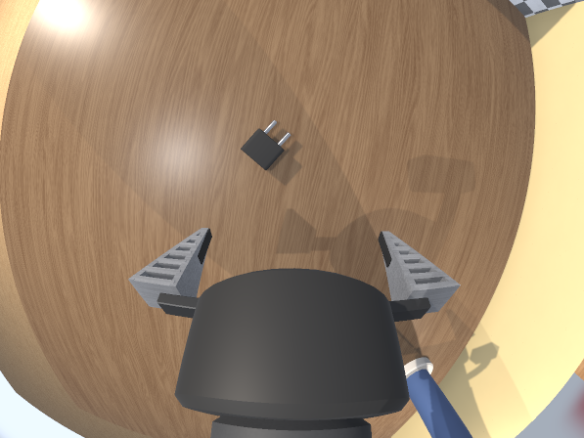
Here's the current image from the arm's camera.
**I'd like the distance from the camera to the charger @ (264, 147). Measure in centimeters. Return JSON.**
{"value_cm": 22.4}

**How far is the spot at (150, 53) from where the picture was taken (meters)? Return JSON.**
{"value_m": 0.191}

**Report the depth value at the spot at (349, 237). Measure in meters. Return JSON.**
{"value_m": 0.275}

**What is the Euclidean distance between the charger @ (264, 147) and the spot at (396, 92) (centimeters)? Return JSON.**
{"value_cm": 17.3}

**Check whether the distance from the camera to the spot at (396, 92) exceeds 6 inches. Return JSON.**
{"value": true}

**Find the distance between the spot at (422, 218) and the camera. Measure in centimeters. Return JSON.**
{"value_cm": 28.2}

